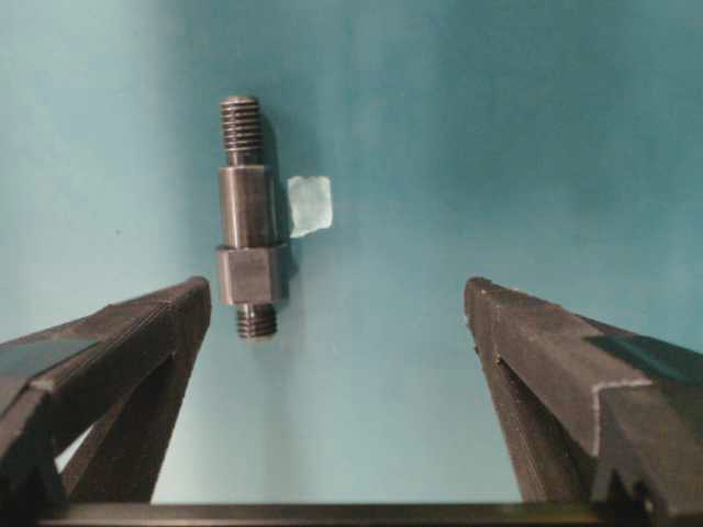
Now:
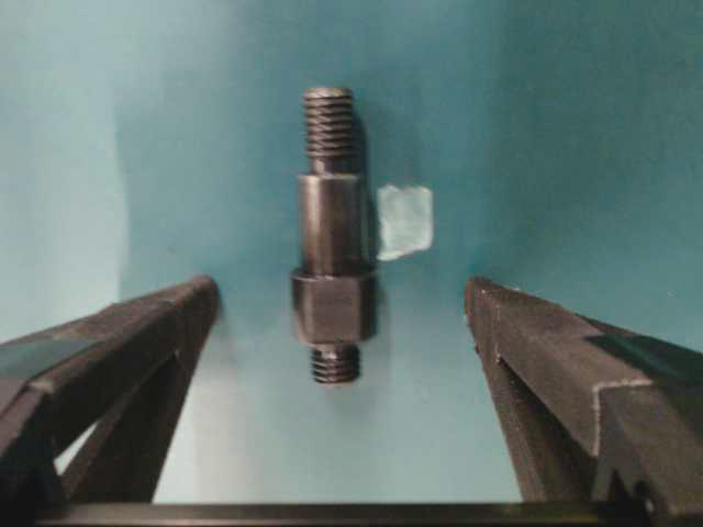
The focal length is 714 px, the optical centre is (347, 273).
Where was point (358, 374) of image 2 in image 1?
[275, 331]
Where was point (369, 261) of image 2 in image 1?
[278, 236]
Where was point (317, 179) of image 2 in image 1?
[234, 169]
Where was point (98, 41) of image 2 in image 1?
[51, 61]
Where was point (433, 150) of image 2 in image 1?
[329, 146]
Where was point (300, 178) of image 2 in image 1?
[220, 169]
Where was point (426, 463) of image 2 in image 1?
[337, 407]
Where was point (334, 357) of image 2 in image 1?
[253, 315]
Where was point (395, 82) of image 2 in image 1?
[296, 92]
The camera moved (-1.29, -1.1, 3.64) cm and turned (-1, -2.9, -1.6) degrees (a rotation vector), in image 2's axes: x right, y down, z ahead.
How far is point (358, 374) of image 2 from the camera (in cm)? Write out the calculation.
Same point in image 1: (275, 331)
Lens distortion: small
With the camera's turn undone = (275, 331) rotated by (1, 2.9, 1.6) degrees = (310, 317)
Disparity in y = 317 - 374 = -57 px
Pixels from centre = 317 - 273 = 44 px
Depth = (focal length * move down - pixels from centre * move ahead) / disparity = (714 * (-1.1) - 44 * 3.64) / (-57) = (-785.4 - 160.16) / (-57) = -945.56 / (-57) = 16.6 cm
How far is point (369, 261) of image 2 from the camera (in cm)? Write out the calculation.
Same point in image 1: (278, 236)
Lens distortion: small
With the camera's turn undone = (278, 236) rotated by (1, 2.9, 1.6) degrees = (316, 222)
Disparity in x = 316 - 369 = -53 px
Pixels from centre = 316 - 347 = -31 px
Depth = (focal length * move right - pixels from centre * move ahead) / disparity = (714 * (-1.29) - (-31) * 3.64) / (-53) = (-921.06 - (-112.84)) / (-53) = -808.22 / (-53) = 15.2 cm
